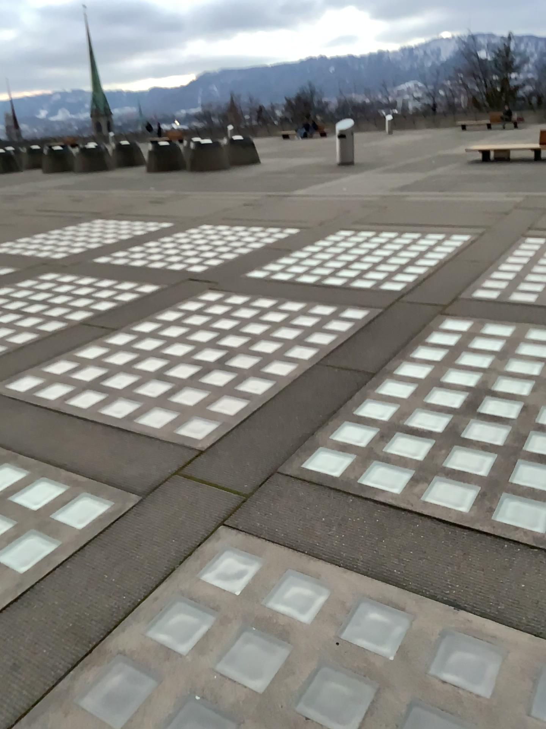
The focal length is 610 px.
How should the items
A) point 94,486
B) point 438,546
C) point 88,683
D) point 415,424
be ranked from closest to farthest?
point 88,683
point 438,546
point 94,486
point 415,424

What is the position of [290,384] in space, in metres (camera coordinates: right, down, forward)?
(0.10, 0.16, 3.47)

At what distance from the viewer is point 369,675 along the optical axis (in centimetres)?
167

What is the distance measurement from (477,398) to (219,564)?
5.51 ft

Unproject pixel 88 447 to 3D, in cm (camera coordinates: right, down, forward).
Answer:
(-90, 44, 296)

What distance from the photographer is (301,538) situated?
222 cm

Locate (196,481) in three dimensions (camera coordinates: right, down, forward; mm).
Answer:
(-327, 539, 2623)

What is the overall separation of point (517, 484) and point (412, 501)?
0.44 m

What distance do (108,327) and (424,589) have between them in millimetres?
3338

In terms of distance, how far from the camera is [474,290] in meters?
4.77

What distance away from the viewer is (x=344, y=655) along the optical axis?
174 centimetres

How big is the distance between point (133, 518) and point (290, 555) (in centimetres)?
67

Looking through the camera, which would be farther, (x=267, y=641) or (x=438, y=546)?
(x=438, y=546)

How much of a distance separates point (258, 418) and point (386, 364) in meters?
0.94

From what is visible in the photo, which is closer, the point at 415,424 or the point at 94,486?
the point at 94,486

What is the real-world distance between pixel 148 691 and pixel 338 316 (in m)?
3.19

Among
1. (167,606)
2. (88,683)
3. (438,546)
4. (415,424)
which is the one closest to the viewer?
(88,683)

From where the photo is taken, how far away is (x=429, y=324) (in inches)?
164

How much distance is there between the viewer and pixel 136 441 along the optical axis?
298 centimetres

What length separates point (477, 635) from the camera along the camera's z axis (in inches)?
69.9

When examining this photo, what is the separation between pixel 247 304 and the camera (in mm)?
4918

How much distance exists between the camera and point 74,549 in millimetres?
2244

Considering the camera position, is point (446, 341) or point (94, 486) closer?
point (94, 486)
